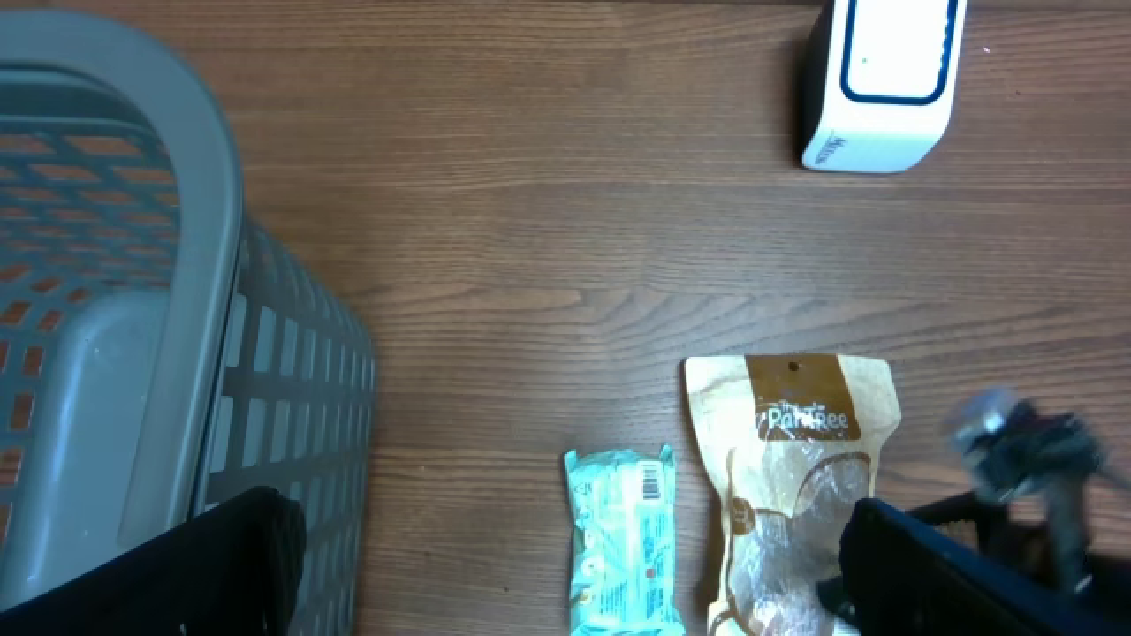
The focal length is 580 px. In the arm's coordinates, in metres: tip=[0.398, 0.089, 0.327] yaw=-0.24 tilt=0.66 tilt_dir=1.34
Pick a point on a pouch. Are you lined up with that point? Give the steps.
Pouch: at (797, 477)
Where the gripper would land if lowered straight down: (569, 457)
Error right in the picture ≈ 0.153 m
Error up in the picture ≈ -0.011 m
Picture right, in the arm's axes = (cos(yaw), sin(yaw)) = (cos(-0.24), sin(-0.24)) = (0.971, -0.238)
Picture up, in the arm's axes = (-sin(yaw), cos(yaw)) = (0.238, 0.971)
Move = error right · picture right + error up · picture up = 0.153 · (0.971, -0.238) + (-0.011) · (0.238, 0.971) = (0.146, -0.047) m
New position = tip + move = (0.398, 0.089) + (0.146, -0.047) = (0.544, 0.042) m
Distance to move = √(0.146² + (-0.047)²) = 0.153 m
Lined up (within 0.02 m)? 0.153 ≥ 0.02, so no
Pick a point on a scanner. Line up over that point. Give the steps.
Scanner: at (884, 80)
Where the gripper would land if lowered straight down: (569, 457)
Error right in the picture ≈ 0.215 m
Error up in the picture ≈ 0.257 m
Picture right, in the arm's axes = (cos(yaw), sin(yaw)) = (cos(-0.24), sin(-0.24)) = (0.971, -0.238)
Picture up, in the arm's axes = (-sin(yaw), cos(yaw)) = (0.238, 0.971)
Move = error right · picture right + error up · picture up = 0.215 · (0.971, -0.238) + 0.257 · (0.238, 0.971) = (0.270, 0.198) m
New position = tip + move = (0.398, 0.089) + (0.270, 0.198) = (0.668, 0.287) m
Distance to move = √(0.270² + 0.198²) = 0.335 m
Already lined up (within 0.02 m)? 0.335 ≥ 0.02, so no
